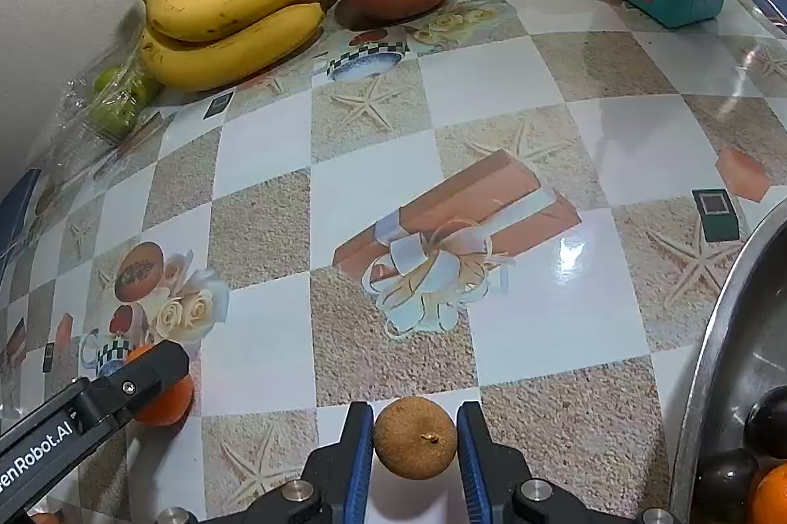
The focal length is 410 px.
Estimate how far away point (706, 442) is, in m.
0.107
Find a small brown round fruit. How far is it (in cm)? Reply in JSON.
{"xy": [413, 436], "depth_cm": 11.2}
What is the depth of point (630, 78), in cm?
16.5
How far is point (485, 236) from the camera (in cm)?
16.2
